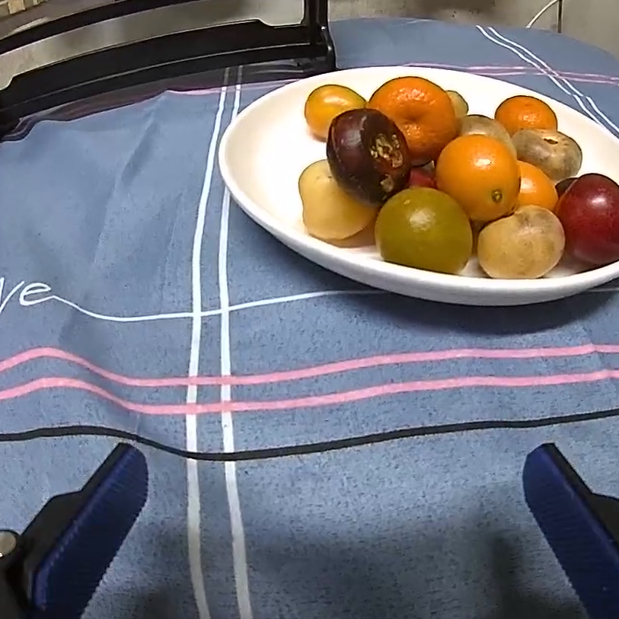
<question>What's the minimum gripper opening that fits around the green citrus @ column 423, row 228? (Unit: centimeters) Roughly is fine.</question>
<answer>4 centimeters.</answer>
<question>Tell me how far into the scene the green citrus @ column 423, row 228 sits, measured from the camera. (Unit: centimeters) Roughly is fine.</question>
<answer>17 centimeters.</answer>
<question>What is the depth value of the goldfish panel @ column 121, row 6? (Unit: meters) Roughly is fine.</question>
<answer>0.30 meters.</answer>
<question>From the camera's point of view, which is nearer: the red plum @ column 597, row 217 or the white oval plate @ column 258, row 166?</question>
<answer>The red plum.</answer>
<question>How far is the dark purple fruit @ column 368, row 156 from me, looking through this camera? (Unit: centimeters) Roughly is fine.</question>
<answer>18 centimeters.</answer>
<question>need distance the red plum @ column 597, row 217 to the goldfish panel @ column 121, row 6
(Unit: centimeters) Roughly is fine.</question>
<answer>39 centimeters.</answer>
